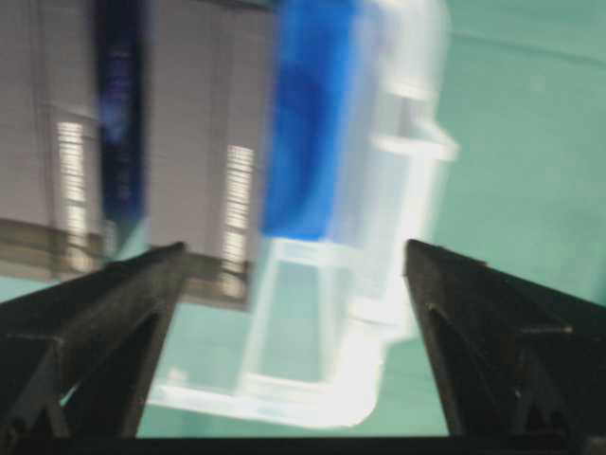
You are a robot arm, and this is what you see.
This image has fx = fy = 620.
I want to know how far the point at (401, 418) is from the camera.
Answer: Approximately 19.5 inches
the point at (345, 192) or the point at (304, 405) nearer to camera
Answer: The point at (304, 405)
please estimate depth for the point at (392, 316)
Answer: Approximately 10.0 inches
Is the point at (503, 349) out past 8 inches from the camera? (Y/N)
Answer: N
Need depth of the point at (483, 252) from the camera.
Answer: Approximately 16.9 inches
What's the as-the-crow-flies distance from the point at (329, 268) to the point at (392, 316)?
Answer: Approximately 3.9 inches
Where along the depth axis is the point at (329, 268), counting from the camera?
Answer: Approximately 13.8 inches
